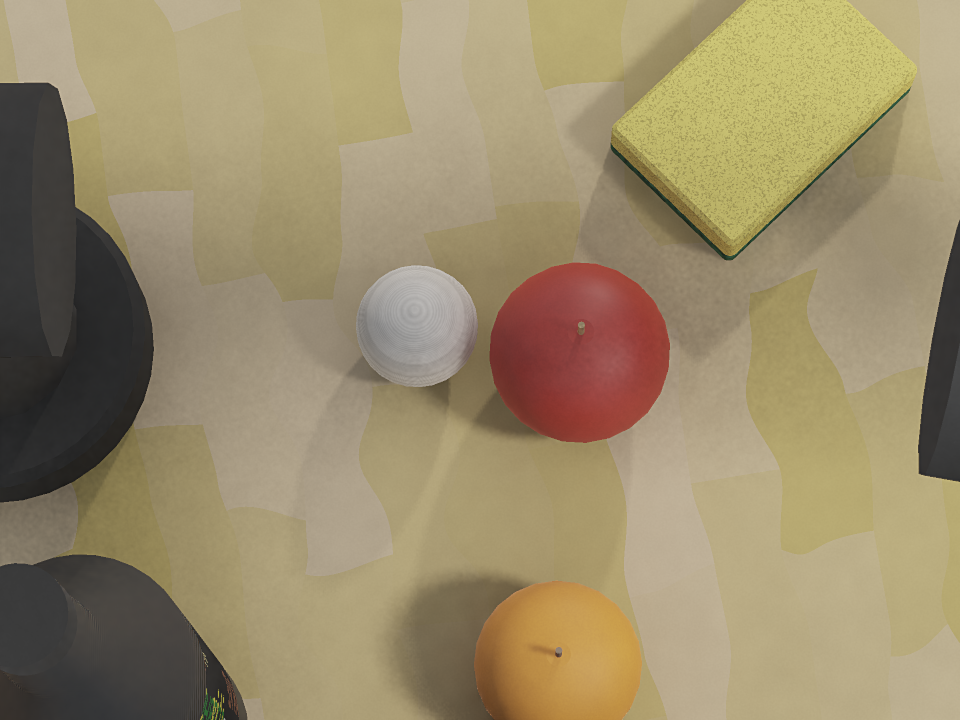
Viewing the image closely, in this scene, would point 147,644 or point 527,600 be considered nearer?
point 147,644

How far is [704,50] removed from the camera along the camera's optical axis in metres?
1.150

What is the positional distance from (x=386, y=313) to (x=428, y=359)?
0.024 metres

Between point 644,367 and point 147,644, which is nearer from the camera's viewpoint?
point 147,644

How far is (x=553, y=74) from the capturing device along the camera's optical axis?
1.175 metres

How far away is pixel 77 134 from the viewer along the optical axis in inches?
46.13

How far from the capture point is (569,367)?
3.545ft

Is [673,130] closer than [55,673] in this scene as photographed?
No

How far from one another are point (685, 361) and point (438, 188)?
12.2 centimetres

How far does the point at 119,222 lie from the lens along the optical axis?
3.814 ft

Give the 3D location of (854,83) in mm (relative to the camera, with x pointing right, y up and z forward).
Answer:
(149, 110, 1146)

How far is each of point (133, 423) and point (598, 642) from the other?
213mm

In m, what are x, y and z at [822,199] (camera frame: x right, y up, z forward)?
(0.138, 0.065, 1.160)

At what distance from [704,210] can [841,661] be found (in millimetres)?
184

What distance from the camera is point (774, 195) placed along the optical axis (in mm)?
1135

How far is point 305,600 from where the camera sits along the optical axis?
1124mm

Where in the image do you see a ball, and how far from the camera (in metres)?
(416, 326), 1.101 metres

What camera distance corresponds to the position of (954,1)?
3.869 feet
